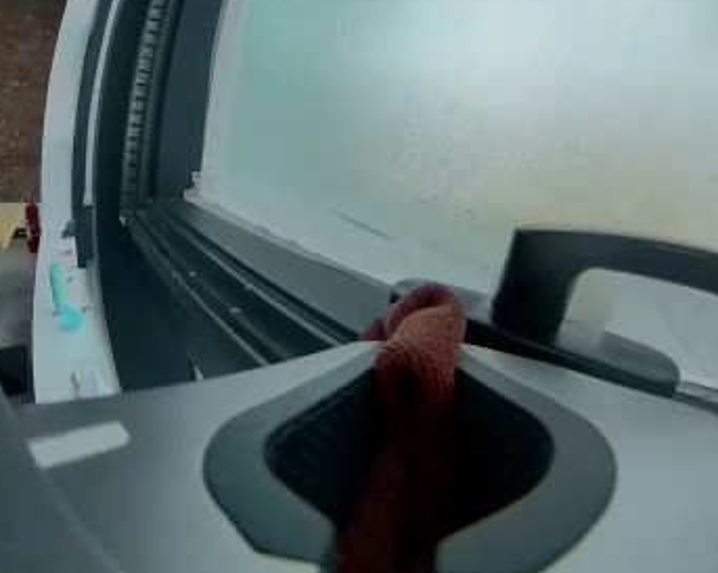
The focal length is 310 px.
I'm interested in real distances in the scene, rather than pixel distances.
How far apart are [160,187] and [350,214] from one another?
0.267 meters

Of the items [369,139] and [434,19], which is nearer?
[434,19]

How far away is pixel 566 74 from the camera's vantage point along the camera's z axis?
9.6cm

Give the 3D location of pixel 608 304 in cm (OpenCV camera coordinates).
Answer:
(10.4, 1.4, 11.3)

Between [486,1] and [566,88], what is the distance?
65mm

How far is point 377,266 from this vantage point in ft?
0.634

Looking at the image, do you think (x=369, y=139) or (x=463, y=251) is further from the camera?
(x=369, y=139)

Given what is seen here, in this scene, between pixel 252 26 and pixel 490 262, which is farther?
pixel 252 26

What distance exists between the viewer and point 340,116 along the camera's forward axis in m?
0.190

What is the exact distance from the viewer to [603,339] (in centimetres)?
10.1

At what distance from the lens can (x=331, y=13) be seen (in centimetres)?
17.5

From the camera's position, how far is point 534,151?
0.383 feet

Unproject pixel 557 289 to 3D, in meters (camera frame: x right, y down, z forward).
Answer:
(0.068, 0.004, 0.098)

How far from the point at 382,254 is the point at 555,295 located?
0.108 meters

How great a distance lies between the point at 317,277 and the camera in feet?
0.663

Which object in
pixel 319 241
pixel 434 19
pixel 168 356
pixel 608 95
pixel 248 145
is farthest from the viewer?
pixel 168 356

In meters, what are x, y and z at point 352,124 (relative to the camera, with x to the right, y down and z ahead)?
(-0.007, -0.102, 0.184)

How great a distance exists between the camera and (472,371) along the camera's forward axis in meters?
0.092

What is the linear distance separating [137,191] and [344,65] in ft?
0.944

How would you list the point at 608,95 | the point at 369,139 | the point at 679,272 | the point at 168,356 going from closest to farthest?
the point at 679,272
the point at 608,95
the point at 369,139
the point at 168,356

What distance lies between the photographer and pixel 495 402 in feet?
0.269

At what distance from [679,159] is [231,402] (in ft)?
0.560

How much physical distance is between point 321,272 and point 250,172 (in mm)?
142
